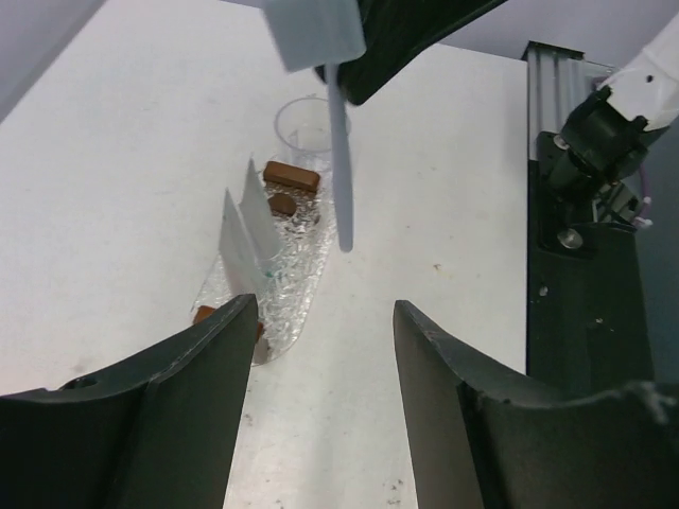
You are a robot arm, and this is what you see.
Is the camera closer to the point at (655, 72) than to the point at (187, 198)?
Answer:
yes
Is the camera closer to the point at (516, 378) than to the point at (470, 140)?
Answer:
yes
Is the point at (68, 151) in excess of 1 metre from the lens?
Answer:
no
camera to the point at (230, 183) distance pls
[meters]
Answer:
0.523 metres
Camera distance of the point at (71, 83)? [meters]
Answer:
0.586 metres
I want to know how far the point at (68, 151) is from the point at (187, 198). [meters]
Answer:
0.176 metres
